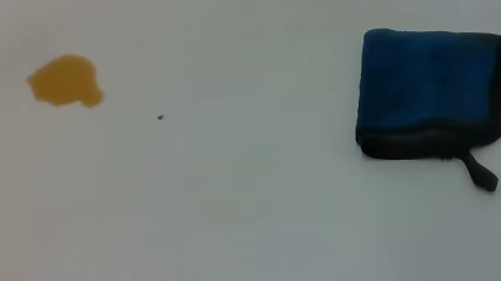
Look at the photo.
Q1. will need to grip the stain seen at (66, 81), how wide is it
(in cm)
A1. 5.1

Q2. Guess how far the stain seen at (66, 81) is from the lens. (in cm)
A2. 61.6

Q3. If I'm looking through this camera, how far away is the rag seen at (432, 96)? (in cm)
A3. 56.5

